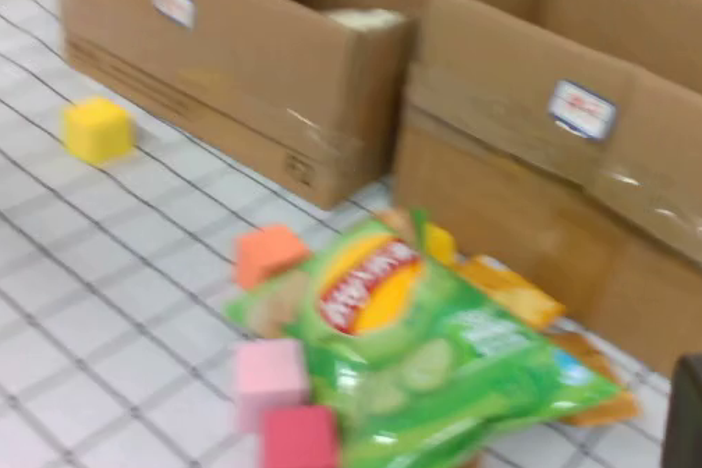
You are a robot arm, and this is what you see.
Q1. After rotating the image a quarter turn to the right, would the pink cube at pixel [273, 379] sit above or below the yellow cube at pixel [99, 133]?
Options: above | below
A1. below

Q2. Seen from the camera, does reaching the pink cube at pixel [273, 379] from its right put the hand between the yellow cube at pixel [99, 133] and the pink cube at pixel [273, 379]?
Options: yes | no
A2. no

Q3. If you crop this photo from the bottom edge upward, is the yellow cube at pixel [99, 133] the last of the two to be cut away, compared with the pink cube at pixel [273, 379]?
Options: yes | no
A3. yes

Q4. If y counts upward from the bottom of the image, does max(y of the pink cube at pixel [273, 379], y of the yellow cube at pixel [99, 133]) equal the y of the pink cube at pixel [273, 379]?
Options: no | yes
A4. no

